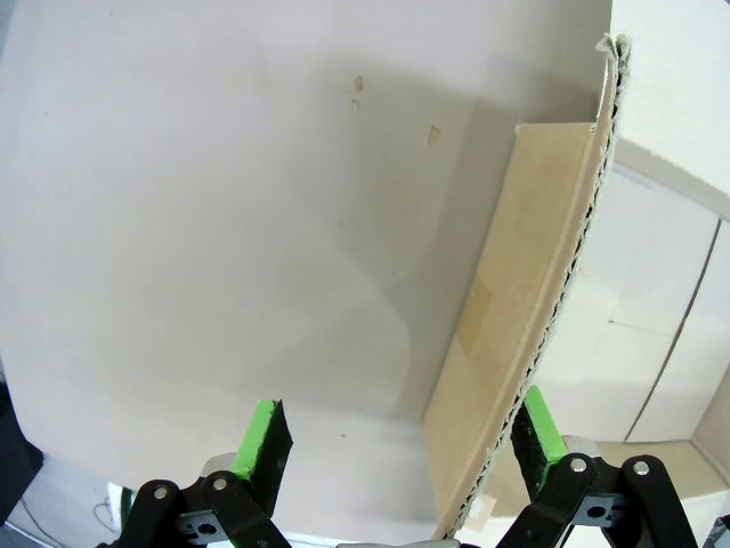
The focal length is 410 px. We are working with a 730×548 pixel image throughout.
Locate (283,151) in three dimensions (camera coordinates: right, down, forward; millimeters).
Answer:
(-54, -85, 260)

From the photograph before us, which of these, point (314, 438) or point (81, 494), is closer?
point (314, 438)

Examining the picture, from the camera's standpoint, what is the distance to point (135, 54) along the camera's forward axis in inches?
9.06

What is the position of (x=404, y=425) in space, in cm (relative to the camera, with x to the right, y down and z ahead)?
(3.3, 12.3, 33.6)

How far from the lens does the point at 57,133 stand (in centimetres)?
24.5

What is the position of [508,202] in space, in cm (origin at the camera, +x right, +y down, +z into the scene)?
(9.2, -5.0, 25.2)

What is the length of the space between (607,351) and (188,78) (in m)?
0.39

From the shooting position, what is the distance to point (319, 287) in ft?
0.96

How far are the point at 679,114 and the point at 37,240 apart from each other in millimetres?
464

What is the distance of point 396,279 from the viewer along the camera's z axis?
0.29 metres

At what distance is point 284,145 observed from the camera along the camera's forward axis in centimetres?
25.8

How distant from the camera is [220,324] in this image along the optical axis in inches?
11.86

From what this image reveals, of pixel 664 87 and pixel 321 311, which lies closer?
pixel 664 87

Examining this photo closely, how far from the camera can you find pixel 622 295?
0.979ft

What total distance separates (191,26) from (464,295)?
0.27m

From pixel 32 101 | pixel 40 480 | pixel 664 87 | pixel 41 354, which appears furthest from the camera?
pixel 40 480

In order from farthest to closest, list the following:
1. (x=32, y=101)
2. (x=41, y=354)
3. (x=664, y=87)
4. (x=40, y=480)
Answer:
(x=40, y=480) → (x=41, y=354) → (x=32, y=101) → (x=664, y=87)

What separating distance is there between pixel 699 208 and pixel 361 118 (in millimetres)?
299

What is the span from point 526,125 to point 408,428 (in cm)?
25.6

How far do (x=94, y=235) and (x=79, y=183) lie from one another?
43 millimetres

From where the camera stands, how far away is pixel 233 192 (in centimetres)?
26.8

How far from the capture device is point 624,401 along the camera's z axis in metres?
0.34

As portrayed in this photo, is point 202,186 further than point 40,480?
No
